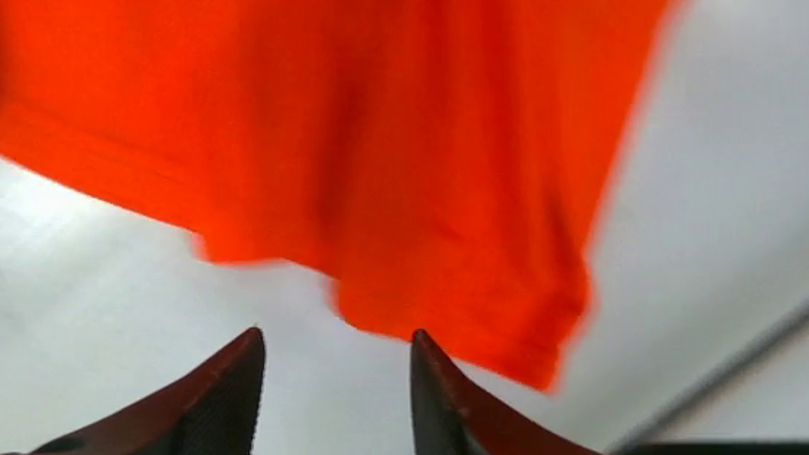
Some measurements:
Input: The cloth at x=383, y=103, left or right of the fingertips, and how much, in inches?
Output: Right 0.6 in.
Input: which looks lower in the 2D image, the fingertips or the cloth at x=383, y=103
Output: The fingertips.
